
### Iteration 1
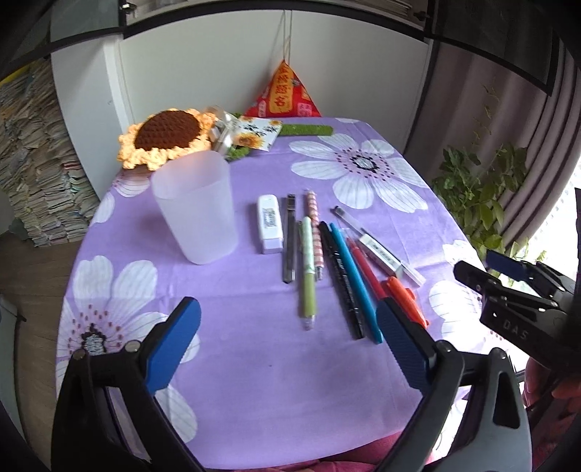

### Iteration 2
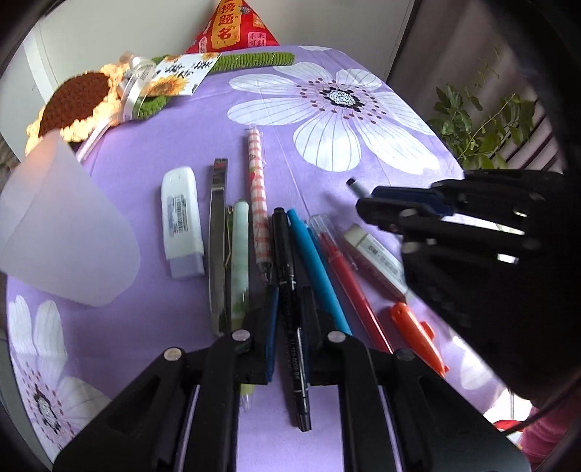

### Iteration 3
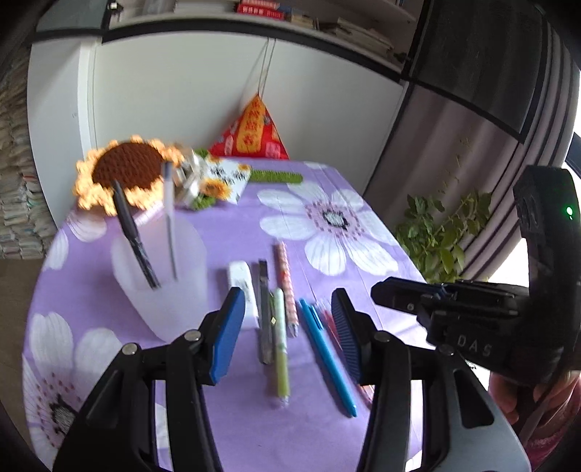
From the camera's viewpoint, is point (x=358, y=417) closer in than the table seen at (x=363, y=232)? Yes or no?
yes
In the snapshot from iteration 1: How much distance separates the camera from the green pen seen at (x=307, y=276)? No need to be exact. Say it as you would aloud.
twenty-one centimetres
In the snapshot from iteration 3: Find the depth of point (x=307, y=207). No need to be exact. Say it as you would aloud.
thirty-nine centimetres
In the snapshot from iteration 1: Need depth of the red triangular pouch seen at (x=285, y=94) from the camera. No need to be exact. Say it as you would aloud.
forty-nine centimetres
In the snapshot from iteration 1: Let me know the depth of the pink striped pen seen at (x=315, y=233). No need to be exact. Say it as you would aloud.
twenty-five centimetres
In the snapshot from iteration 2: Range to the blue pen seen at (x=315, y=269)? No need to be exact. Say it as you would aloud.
thirteen centimetres
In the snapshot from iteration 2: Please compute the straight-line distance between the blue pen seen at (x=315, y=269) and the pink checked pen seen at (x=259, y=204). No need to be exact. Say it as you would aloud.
six centimetres
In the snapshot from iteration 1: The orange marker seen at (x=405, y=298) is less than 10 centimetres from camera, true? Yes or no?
no
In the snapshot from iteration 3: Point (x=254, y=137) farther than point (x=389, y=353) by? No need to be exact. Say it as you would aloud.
forty-three centimetres
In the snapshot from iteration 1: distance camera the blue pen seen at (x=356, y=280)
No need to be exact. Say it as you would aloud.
twenty-one centimetres
